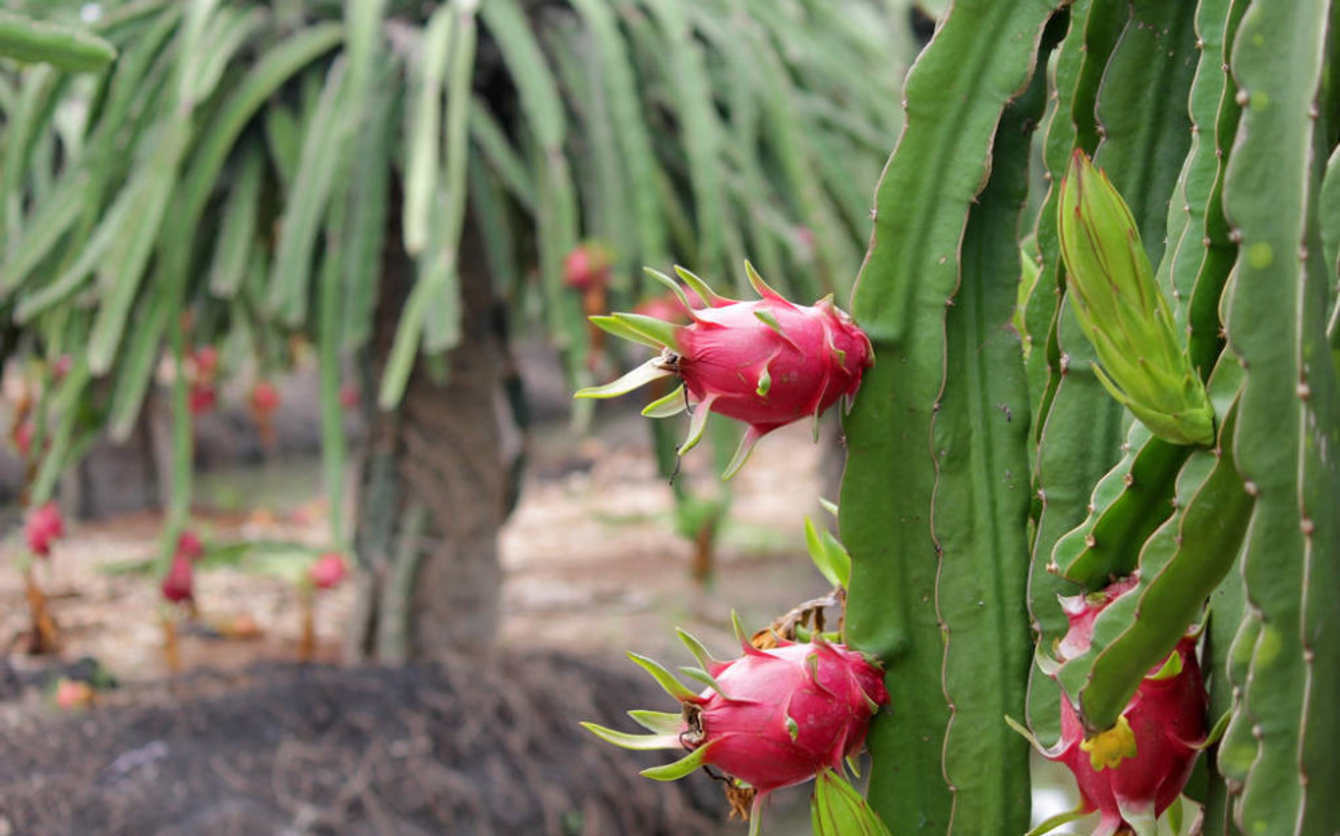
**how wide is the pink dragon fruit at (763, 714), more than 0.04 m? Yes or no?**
Yes.

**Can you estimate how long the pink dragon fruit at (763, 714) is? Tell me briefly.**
It measures roughly 0.145 m.

